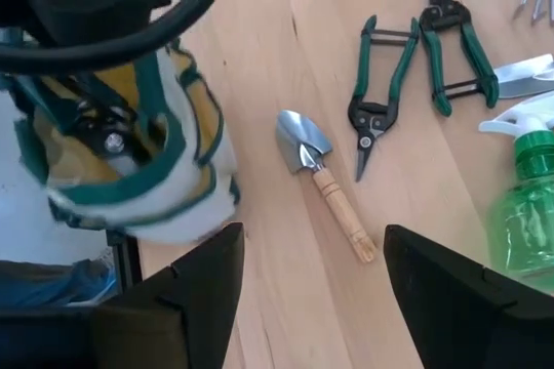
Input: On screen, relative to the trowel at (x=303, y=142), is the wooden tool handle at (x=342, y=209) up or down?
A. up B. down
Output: B
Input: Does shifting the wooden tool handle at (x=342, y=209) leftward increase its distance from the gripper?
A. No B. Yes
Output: A
